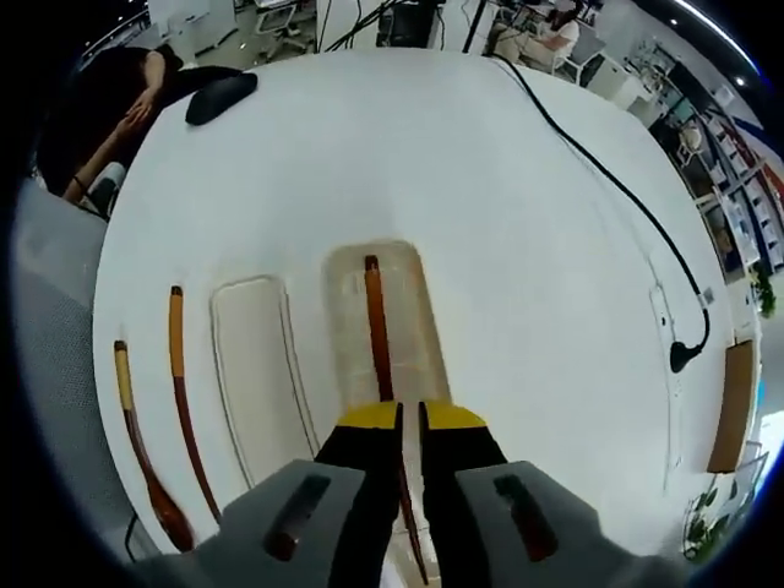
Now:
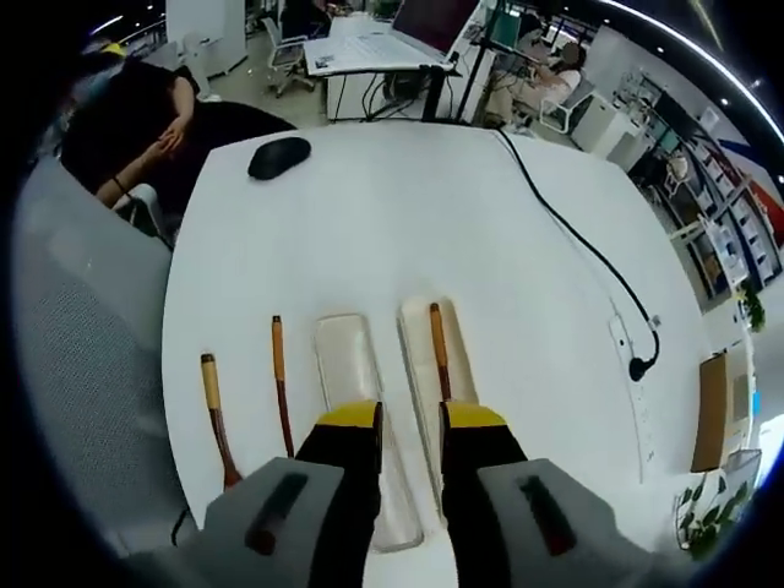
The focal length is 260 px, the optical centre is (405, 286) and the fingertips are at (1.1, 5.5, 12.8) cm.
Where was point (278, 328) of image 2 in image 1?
[178, 304]
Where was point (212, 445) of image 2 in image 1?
[133, 451]
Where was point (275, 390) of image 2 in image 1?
[173, 388]
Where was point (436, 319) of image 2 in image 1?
[374, 279]
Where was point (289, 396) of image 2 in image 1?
[189, 396]
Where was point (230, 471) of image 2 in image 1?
[152, 481]
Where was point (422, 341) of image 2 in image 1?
[351, 307]
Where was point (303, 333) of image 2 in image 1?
[204, 308]
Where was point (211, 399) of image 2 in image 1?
[124, 397]
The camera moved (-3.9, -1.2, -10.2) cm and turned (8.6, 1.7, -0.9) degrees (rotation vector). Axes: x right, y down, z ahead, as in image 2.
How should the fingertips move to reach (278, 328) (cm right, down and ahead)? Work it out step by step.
In image 1: (178, 304)
Lens distortion: too large to triangulate
Depth by eye ~ 21.9 cm
Right of the camera ~ -11.8 cm
Down from the camera ~ 4.0 cm
From the fingertips = (right, down, depth) - fingertips = (-11.8, 4.0, 21.9) - (1.1, 5.5, 12.8) = (-12.9, -1.5, 9.1) cm
Between the fingers? no
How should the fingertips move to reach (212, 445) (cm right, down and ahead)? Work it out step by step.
In image 1: (133, 451)
Lens distortion: too large to triangulate
Depth by eye ~ 15.7 cm
Right of the camera ~ -18.1 cm
Down from the camera ~ 15.0 cm
From the fingertips = (right, down, depth) - fingertips = (-18.1, 15.0, 15.7) - (1.1, 5.5, 12.8) = (-19.2, 9.5, 2.9) cm
Between the fingers? no
